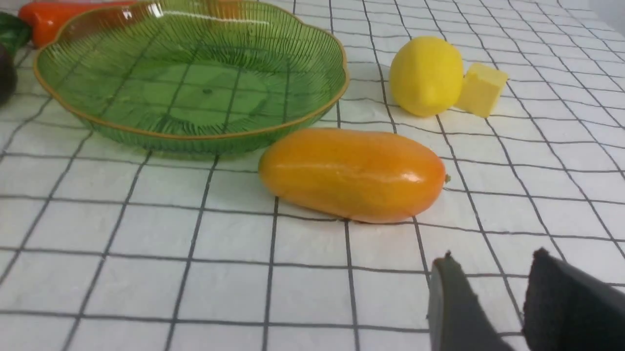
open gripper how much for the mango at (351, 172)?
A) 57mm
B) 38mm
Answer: A
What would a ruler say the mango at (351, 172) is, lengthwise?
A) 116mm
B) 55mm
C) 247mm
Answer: A
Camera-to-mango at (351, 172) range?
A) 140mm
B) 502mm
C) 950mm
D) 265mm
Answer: D
